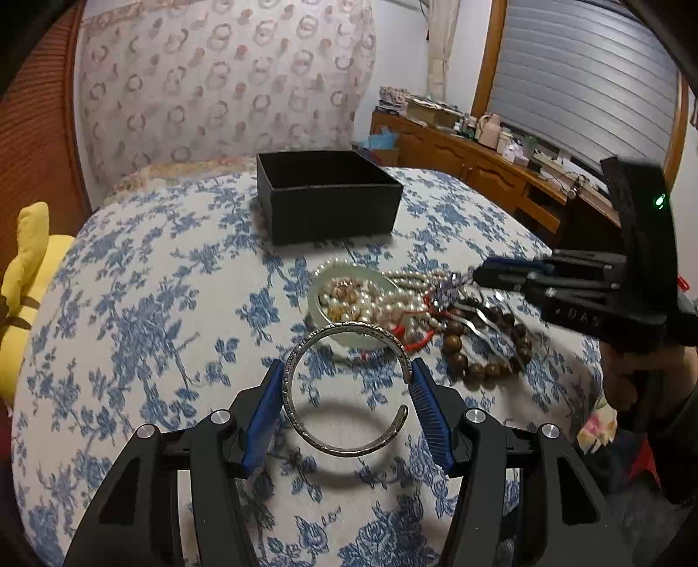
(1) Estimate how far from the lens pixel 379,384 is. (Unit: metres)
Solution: 0.156
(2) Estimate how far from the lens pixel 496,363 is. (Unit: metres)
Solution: 0.169
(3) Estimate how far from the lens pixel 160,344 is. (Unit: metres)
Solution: 0.149
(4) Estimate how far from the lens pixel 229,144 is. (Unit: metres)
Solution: 1.657
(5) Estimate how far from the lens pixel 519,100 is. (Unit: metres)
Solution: 1.199
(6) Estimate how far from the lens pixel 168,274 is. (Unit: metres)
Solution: 0.196
